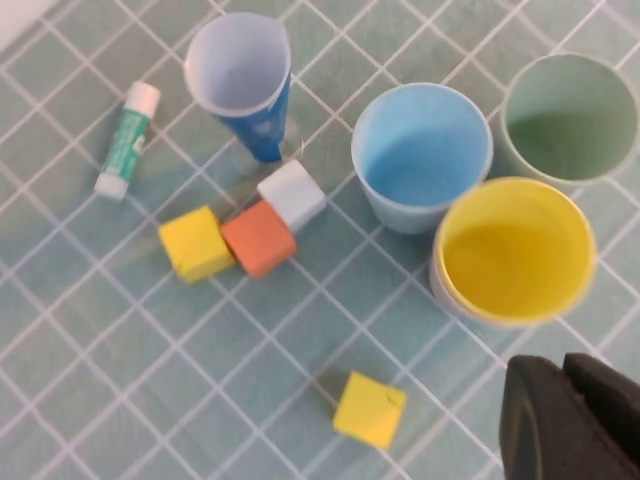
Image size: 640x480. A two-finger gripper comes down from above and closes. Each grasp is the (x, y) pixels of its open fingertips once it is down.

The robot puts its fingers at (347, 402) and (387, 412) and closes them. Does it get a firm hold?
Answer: No

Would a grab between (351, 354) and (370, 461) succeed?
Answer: Yes

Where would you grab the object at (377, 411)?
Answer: [[325, 390], [409, 425]]

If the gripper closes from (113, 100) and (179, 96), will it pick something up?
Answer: Yes

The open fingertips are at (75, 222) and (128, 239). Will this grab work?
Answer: No

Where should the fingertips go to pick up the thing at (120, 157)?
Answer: [[107, 137], [159, 152]]

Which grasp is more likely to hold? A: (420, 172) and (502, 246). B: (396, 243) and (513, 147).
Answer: A

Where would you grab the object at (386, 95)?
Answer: [[373, 217], [483, 111]]

